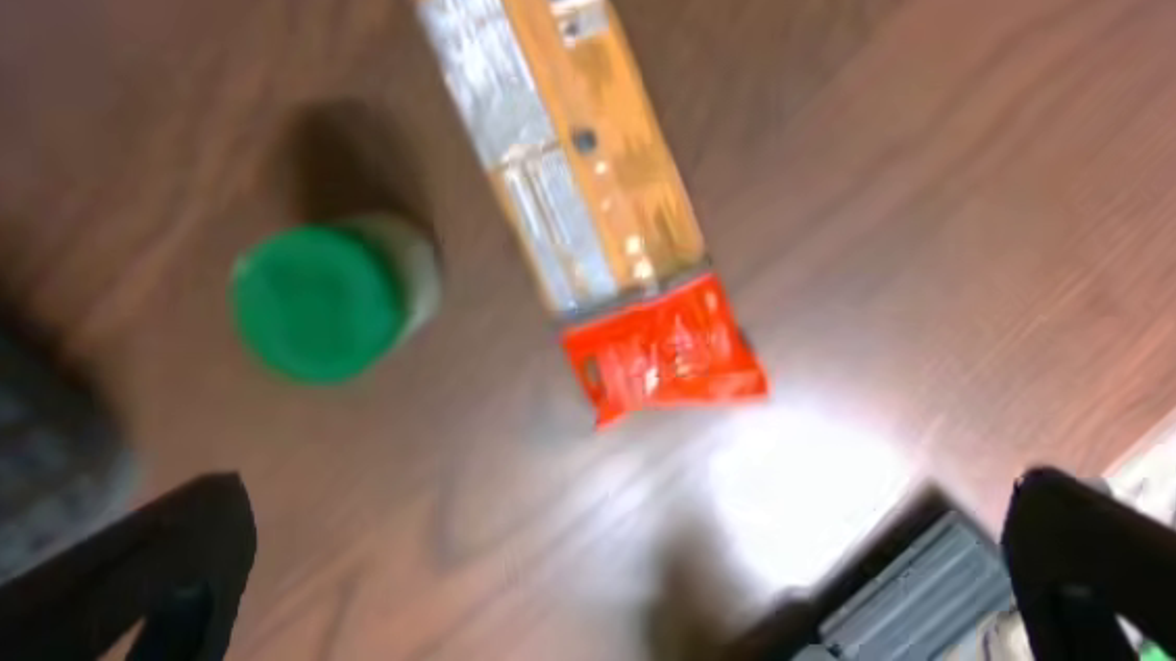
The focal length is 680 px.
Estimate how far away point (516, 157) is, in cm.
31.0
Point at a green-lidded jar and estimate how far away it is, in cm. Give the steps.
Position in the image: (334, 288)
Opposite edges: (326, 226), (349, 379)
Size in pixels = √((349 - 326)² + (379 - 226)²) = 155 px
Physical size ≈ 6.3 cm
Distance from the camera = focal length · physical size / size in pixels = 680 · 6.3 / 155 = 27.6 cm
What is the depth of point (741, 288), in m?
0.350
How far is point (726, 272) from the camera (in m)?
0.348
